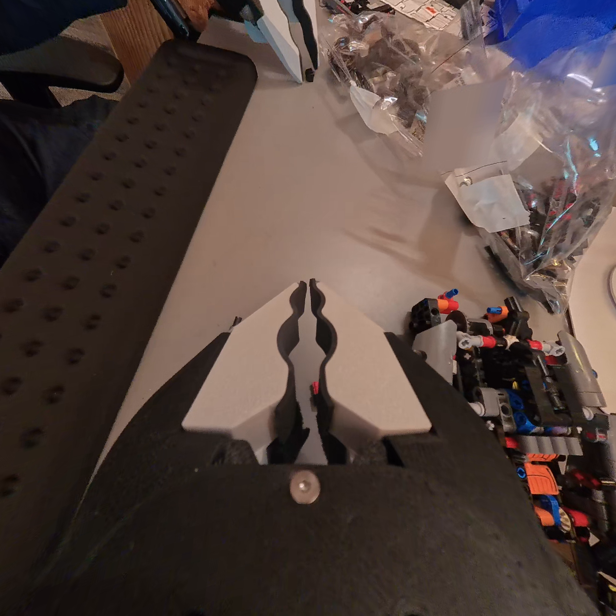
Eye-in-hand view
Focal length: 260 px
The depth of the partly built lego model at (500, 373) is 16 centimetres.
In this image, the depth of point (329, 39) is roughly 28 centimetres.
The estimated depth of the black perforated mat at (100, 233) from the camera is 18 centimetres.
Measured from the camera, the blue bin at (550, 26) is 31 centimetres away.
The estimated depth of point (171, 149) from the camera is 22 centimetres.
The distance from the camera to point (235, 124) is 25 centimetres.
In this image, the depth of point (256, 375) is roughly 8 centimetres.
